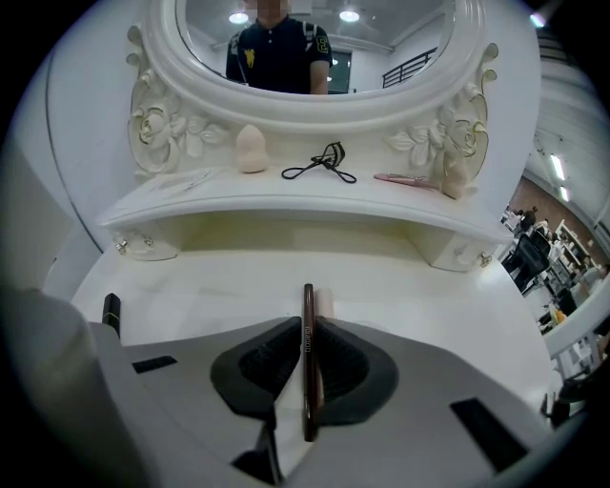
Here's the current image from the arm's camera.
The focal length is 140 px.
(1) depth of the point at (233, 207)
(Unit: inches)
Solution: 4.6 in or so.
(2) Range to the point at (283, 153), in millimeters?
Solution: About 179 mm from the camera.
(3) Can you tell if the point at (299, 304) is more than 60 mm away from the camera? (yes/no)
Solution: yes
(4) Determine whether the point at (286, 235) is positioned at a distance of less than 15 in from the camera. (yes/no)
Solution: yes
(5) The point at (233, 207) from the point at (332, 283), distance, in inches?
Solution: That's roughly 5.1 in.
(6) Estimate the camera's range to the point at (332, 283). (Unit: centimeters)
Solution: Around 16.2 cm.
